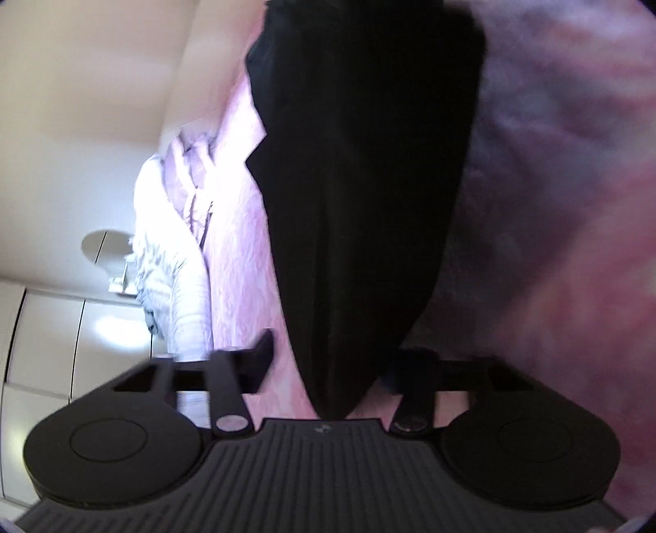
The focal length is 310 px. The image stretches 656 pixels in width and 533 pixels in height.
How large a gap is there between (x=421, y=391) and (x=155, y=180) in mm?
1247

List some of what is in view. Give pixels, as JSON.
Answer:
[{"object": "black garment", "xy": [369, 205]}]

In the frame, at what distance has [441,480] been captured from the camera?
0.137 feet

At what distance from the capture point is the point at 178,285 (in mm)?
833

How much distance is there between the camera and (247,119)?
0.639m

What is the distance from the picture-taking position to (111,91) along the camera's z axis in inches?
38.90

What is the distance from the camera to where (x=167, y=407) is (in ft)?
0.199

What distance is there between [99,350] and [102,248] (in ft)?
2.480

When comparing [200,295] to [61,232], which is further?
[61,232]

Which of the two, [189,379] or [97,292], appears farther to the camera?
[97,292]

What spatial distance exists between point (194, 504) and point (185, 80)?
135.3cm

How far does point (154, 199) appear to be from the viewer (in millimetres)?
989

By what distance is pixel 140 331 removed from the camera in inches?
80.42

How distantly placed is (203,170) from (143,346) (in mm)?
1619

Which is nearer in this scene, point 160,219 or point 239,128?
point 239,128

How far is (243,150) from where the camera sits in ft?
2.037

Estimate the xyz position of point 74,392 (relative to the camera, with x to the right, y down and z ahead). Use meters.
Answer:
(-1.729, 0.879, 1.460)

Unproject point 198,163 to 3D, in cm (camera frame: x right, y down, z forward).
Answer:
(-48.4, -39.7, 107.6)
